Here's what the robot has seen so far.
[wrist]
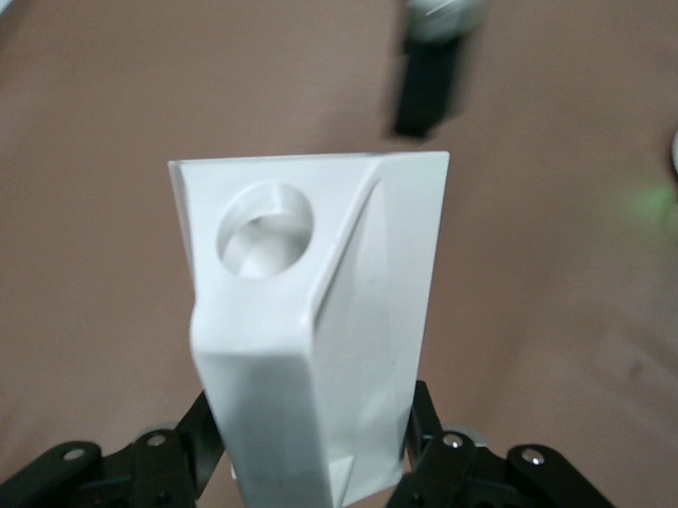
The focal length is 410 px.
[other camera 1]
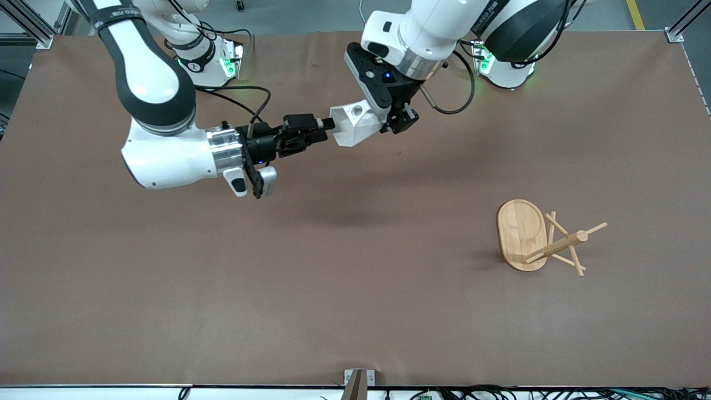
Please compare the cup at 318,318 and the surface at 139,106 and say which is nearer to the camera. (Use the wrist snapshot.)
the cup at 318,318

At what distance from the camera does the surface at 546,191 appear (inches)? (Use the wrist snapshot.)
25.0 inches

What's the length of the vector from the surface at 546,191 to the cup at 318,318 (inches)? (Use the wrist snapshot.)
25.3 inches

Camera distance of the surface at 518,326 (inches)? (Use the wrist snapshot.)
23.9 inches

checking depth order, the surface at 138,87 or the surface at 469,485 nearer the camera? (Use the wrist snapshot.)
the surface at 469,485

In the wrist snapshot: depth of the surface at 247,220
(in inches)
3.9 inches

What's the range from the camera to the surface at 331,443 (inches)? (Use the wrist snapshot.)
4.3 inches

